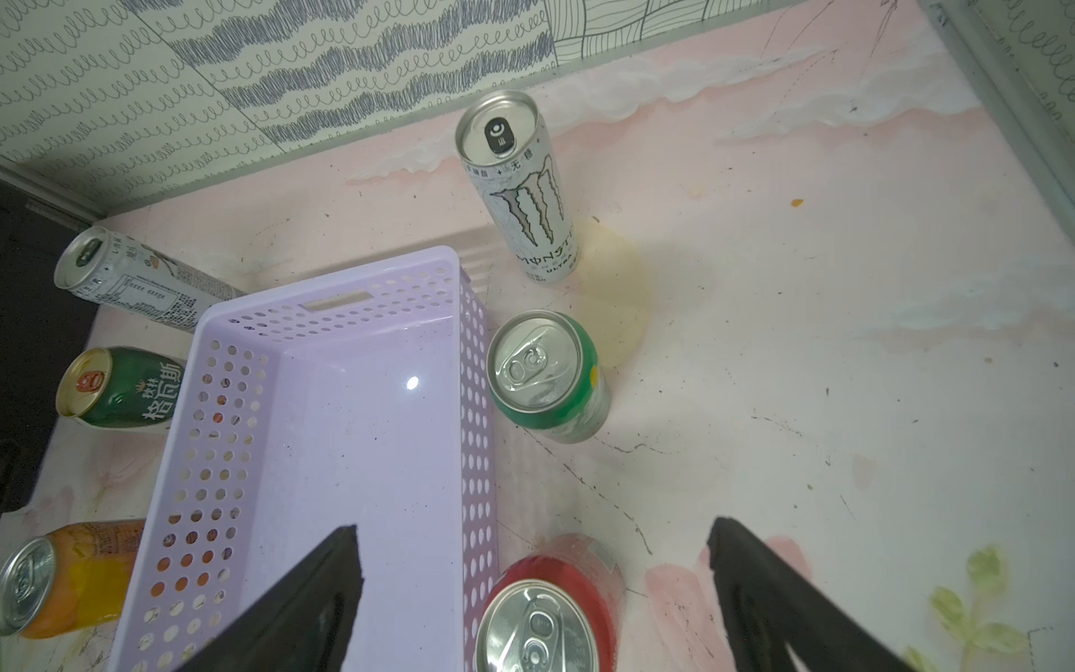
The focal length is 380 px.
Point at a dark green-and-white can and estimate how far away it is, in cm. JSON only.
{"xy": [546, 381], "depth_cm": 20.1}
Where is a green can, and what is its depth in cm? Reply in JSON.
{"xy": [117, 390], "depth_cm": 30.1}
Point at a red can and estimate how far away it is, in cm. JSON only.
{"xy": [550, 621], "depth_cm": 16.4}
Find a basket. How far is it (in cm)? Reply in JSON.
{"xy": [333, 425], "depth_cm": 35.9}
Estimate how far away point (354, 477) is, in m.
0.335
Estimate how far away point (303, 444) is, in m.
0.362
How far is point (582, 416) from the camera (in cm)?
21.7
